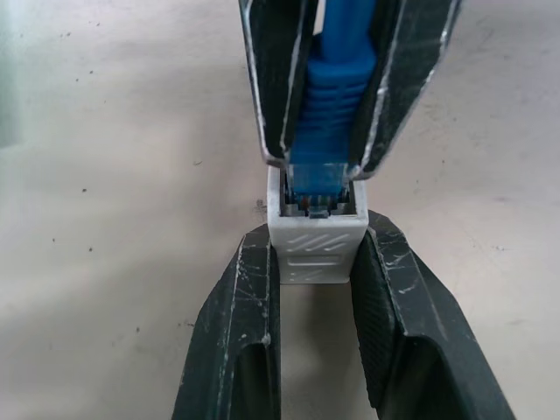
Does the camera see the white coupler at (316, 238) from a shorter distance than pixel (84, 38)?
=> yes
What depth would a depth sensor at the camera report for pixel (102, 226) (metres)?
=> around 0.103 m
I'm trying to figure out if pixel (361, 235) or pixel (71, 192) is closer to the camera. Which?
=> pixel (361, 235)
Please determine how far apart the white coupler at (316, 238) and pixel (283, 241) are. Report lengths in metres.
=> around 0.007 m
